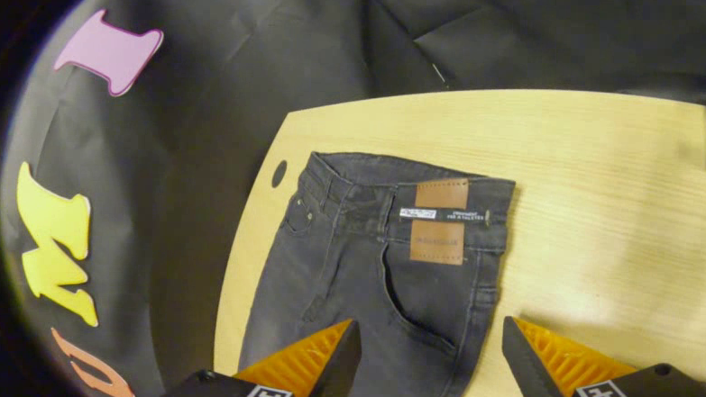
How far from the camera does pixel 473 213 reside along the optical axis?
0.162 m

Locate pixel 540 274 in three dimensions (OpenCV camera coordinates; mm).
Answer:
(99, 47, 127)

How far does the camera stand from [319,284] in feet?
0.906

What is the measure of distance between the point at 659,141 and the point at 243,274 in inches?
23.90

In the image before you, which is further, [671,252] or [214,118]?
[214,118]

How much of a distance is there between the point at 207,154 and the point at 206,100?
0.448ft

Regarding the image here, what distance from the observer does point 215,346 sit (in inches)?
23.92

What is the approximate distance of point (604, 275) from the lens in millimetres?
97

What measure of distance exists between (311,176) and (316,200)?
1.85 inches

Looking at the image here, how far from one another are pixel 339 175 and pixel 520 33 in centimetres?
53.1

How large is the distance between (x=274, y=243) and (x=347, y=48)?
59.7 cm

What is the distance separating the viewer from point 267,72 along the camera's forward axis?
61.2cm

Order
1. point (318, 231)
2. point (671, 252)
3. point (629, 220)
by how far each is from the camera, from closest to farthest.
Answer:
point (671, 252), point (629, 220), point (318, 231)

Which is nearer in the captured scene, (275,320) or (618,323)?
(618,323)

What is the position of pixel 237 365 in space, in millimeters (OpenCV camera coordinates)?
(-263, 368, 465)

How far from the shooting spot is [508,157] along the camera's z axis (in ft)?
0.543

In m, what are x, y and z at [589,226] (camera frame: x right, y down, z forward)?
(0.120, 0.016, 0.112)

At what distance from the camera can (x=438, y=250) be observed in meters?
0.177

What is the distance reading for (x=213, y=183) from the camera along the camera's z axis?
1.962ft

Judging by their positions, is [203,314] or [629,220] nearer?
[629,220]

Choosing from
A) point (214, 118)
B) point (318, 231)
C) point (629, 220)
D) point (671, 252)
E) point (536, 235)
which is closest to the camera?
point (671, 252)

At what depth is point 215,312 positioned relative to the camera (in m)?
0.626

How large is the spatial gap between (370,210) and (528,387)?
0.189 m
